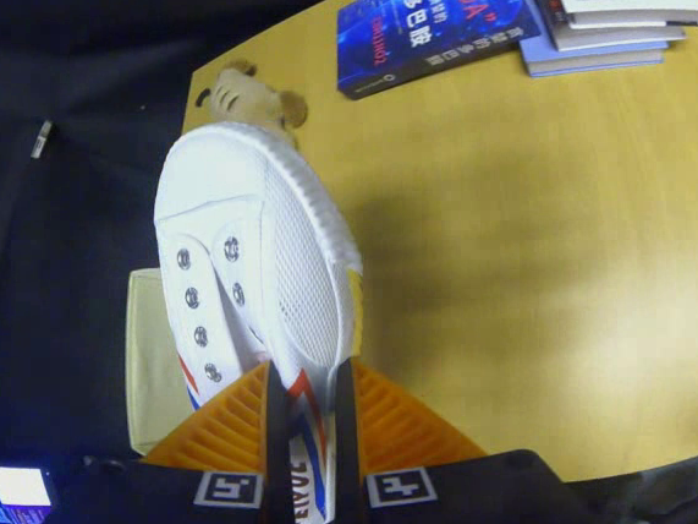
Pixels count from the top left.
From where the picture was taken, the counter at (622, 240) is about 31.7 centimeters away.
Measured from the camera, the farther of point (136, 107) and point (344, 501) is point (136, 107).
In this image, the depth of point (292, 38) is roughly 60.4 centimeters.
The 3D distance between point (143, 235) and the counter at (622, 240) comes to 112.3 centimeters.
A string stretched from point (292, 38) to point (633, 370) would measure 74.9 centimeters.
The camera sees point (633, 370) at a depth of 29.5 centimeters.
Going straight from point (136, 107) to point (86, 149) covers 21.1 centimeters.
